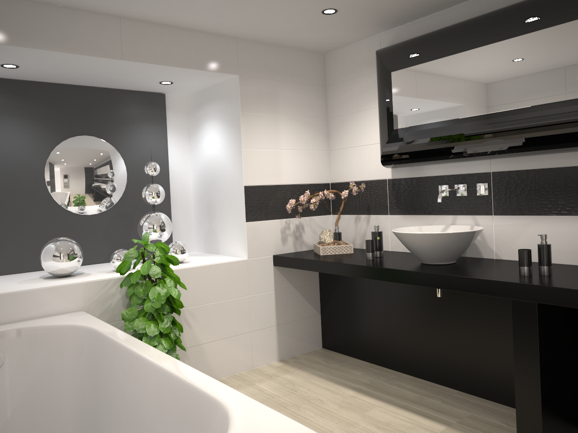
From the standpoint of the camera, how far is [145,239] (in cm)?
310

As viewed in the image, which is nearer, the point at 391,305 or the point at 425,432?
the point at 425,432

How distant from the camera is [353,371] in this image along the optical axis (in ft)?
12.0

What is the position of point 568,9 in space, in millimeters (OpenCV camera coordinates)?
(1425, -970, 2550)

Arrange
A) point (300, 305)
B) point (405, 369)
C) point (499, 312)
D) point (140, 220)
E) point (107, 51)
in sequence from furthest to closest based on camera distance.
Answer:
1. point (300, 305)
2. point (140, 220)
3. point (405, 369)
4. point (107, 51)
5. point (499, 312)

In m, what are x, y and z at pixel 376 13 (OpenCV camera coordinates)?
(0.60, -1.27, 3.41)

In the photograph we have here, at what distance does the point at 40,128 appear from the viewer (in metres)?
3.69

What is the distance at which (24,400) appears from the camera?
267 centimetres

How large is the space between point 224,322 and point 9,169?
1883mm

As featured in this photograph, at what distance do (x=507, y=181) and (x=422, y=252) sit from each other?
70cm

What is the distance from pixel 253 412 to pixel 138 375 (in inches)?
32.3

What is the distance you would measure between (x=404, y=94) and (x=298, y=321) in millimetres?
1994

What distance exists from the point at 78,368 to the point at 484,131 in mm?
2638

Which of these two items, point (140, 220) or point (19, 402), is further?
point (140, 220)

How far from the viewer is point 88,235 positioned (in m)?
3.89

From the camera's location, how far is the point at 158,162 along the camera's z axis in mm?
4257

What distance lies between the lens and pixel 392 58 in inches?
136

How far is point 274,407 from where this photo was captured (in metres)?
3.11

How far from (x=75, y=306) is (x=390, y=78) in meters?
2.54

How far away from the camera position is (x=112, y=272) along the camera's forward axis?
3.41 m

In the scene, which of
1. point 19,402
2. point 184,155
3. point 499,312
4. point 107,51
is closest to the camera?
point 19,402

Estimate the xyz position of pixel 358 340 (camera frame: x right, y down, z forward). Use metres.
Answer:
(0.55, 1.10, 3.92)

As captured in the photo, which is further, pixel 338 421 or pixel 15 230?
pixel 15 230
